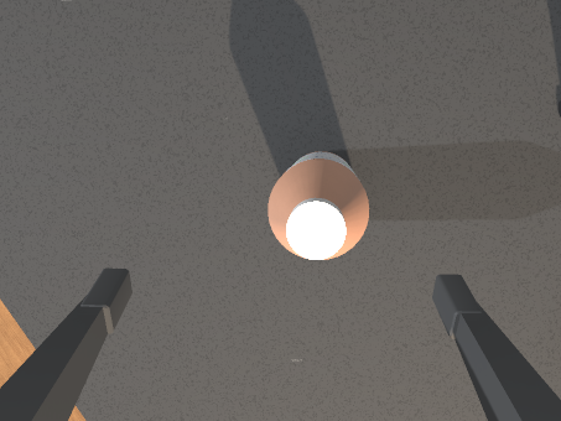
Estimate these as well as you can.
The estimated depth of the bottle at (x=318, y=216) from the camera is 23.4 cm.
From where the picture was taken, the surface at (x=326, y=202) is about 23.5 cm away.
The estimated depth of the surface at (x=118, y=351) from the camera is 47.8 cm.
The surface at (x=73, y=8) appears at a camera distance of 42.7 cm.
